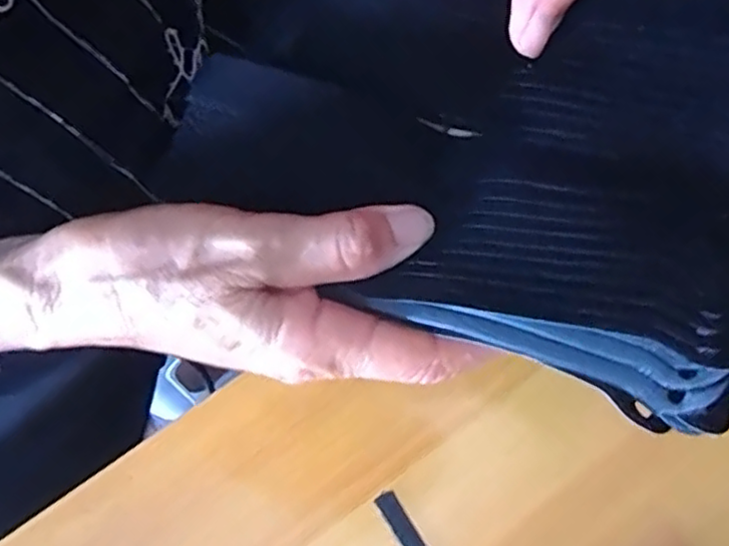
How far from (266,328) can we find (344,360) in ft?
0.088

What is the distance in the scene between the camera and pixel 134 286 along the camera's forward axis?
0.207 metres

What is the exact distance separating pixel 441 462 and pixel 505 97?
0.157 metres

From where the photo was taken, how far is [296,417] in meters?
0.298

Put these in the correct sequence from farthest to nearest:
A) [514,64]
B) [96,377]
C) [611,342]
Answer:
[96,377], [514,64], [611,342]

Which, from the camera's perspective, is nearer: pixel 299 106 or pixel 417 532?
pixel 299 106

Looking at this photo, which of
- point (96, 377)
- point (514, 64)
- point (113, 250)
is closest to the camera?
point (113, 250)

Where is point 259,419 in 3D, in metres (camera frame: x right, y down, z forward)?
(-0.044, 0.062, 0.297)

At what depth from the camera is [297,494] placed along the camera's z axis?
11.48 inches

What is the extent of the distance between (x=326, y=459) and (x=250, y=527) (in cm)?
4.1

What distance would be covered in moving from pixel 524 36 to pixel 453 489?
0.187 metres

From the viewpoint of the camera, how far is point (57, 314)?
0.218 metres

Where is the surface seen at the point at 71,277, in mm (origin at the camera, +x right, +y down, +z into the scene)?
(-87, 1, 211)

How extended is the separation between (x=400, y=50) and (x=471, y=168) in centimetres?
5.2

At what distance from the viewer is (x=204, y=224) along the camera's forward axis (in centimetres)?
20.8

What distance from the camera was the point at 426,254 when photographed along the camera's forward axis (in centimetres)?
22.3

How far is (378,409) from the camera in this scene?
29.8 centimetres

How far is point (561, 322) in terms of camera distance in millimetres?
192

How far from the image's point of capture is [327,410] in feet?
0.978

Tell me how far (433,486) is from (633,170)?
15.9cm

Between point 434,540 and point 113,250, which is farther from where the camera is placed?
point 434,540

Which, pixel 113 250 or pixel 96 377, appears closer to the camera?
pixel 113 250

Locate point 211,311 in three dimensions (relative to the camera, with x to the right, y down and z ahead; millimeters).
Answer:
(-45, 11, 206)
